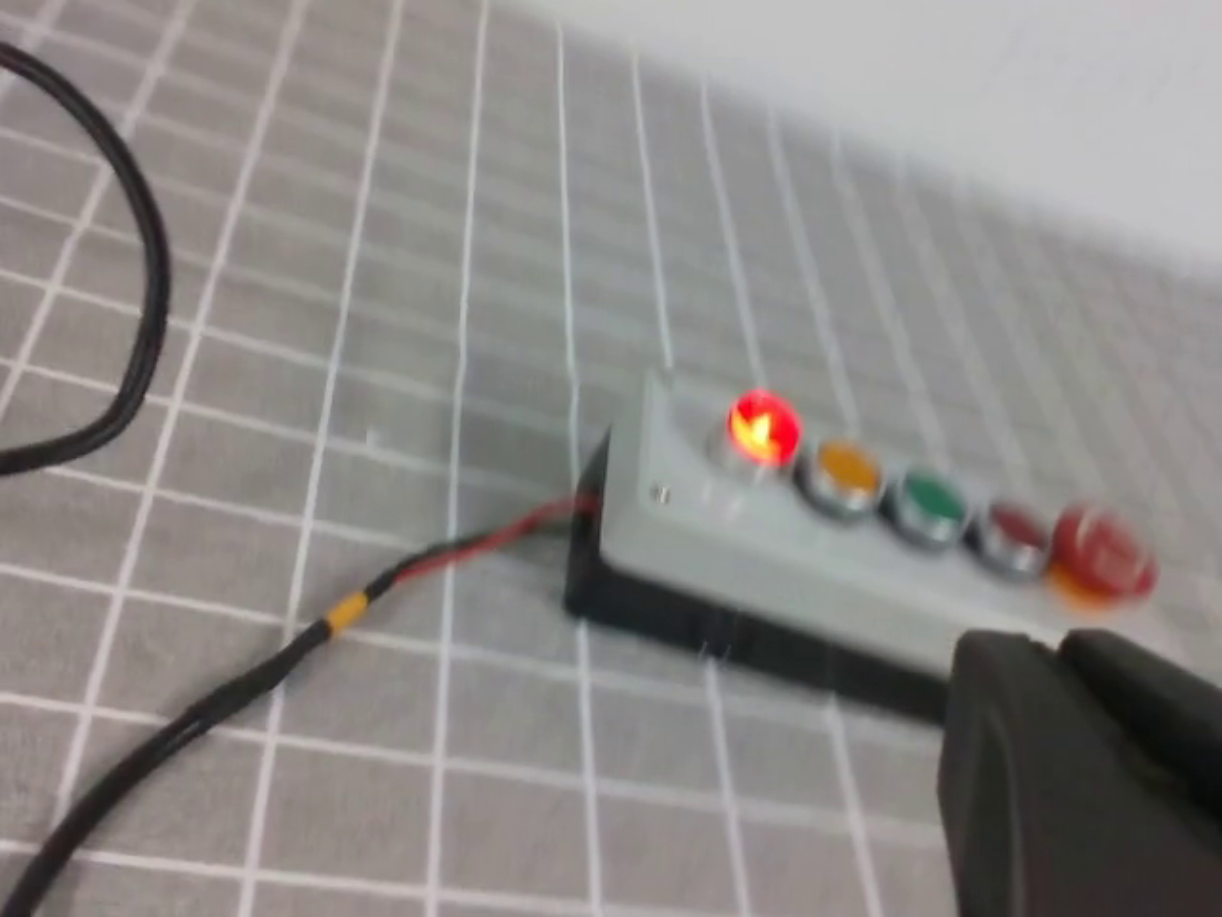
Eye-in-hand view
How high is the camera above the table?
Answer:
299 mm
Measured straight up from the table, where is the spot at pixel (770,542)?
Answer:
66 mm
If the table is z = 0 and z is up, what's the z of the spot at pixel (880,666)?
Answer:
28 mm
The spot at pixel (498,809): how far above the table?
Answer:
0 mm
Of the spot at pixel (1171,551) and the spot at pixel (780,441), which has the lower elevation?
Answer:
The spot at pixel (1171,551)
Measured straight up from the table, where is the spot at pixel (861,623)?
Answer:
47 mm
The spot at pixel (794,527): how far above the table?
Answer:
66 mm
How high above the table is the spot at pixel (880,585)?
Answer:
66 mm
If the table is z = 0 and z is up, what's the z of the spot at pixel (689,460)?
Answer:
66 mm
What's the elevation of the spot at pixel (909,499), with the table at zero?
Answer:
78 mm
